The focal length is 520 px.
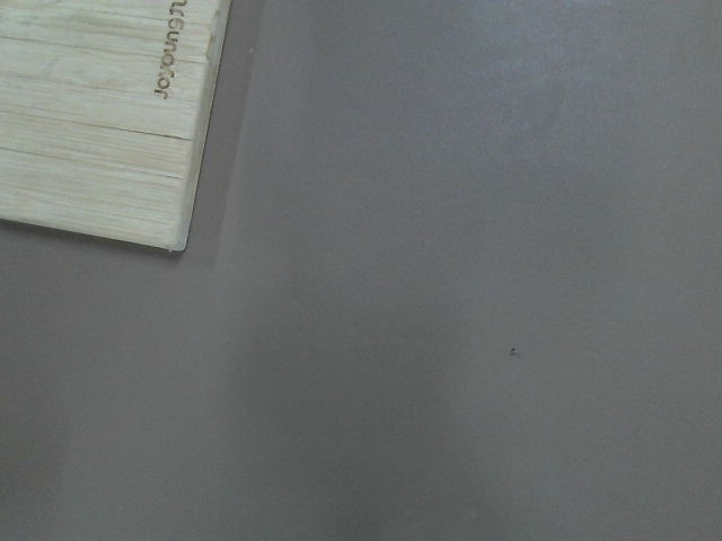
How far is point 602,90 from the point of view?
0.941ft

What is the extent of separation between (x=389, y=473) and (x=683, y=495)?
15.7 centimetres

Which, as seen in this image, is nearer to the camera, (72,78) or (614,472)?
(614,472)

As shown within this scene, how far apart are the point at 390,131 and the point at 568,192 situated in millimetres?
105

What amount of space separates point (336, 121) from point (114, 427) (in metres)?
0.23

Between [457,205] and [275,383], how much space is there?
148 mm

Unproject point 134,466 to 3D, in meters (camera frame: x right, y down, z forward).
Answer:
(-0.139, 0.121, 0.318)

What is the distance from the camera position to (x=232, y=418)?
0.31 metres

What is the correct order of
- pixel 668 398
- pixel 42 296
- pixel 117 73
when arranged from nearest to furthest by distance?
pixel 668 398
pixel 117 73
pixel 42 296

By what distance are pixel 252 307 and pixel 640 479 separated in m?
0.23

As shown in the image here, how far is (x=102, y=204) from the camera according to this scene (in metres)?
0.31

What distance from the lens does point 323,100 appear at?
308 mm

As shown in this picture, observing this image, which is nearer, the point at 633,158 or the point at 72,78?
the point at 633,158

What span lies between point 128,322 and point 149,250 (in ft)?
0.15

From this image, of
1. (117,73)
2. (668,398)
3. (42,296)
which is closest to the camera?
(668,398)

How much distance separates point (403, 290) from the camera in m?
0.30

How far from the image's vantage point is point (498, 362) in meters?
0.29

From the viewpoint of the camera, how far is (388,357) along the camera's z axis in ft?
0.98

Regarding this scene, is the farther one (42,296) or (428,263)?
(42,296)

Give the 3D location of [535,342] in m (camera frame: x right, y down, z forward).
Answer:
(0.096, 0.041, 0.289)

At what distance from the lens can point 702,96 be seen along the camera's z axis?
0.28 meters

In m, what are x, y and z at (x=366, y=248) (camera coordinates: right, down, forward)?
(0.002, -0.012, 0.303)

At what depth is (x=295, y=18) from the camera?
0.31 metres
